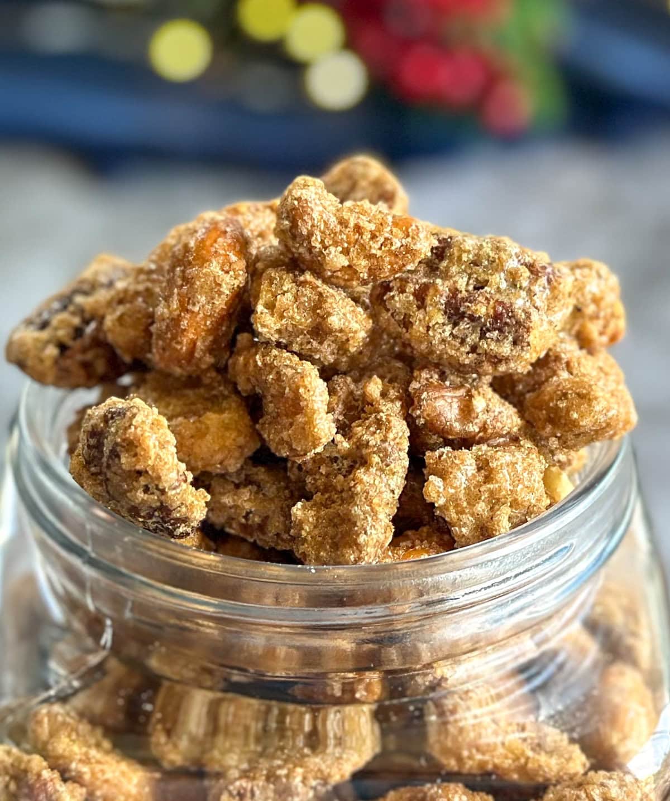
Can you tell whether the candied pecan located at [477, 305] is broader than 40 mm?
No
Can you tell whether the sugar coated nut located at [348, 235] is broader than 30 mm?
No
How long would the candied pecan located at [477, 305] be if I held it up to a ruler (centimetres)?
2.6 cm
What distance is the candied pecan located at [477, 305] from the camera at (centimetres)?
20.1 cm
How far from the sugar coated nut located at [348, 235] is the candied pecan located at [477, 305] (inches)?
0.8 in
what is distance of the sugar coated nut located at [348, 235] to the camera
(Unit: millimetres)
199 mm
